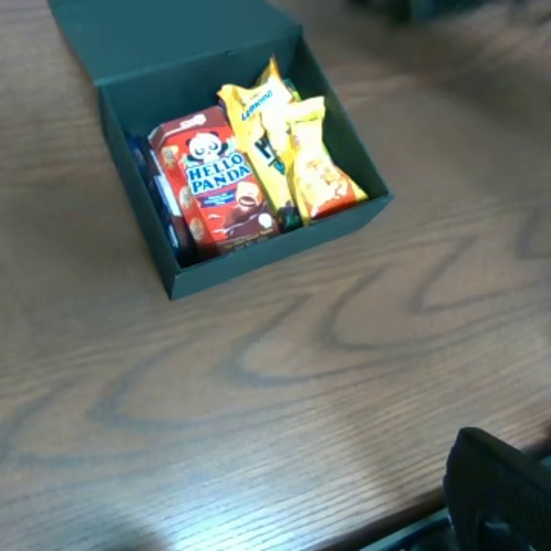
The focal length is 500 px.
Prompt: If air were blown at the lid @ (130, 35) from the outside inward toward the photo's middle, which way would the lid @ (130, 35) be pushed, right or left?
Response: right

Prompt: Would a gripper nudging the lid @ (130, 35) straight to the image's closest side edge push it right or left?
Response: left

